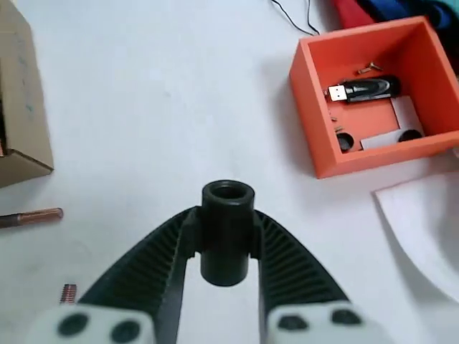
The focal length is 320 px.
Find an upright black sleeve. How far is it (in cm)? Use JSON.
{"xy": [226, 240], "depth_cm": 13.1}
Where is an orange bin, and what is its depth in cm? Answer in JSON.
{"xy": [315, 115], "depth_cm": 23.8}
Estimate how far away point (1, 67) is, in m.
0.230
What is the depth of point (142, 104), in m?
0.282
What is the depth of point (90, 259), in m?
0.247
